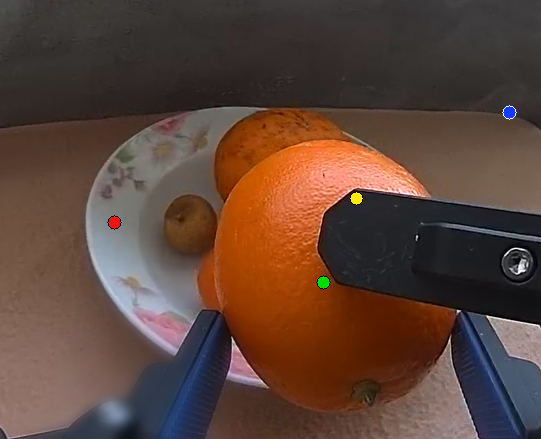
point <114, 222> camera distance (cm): 21.0
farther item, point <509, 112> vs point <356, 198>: point <509, 112>
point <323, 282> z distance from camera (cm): 9.6
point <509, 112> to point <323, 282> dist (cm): 38.7
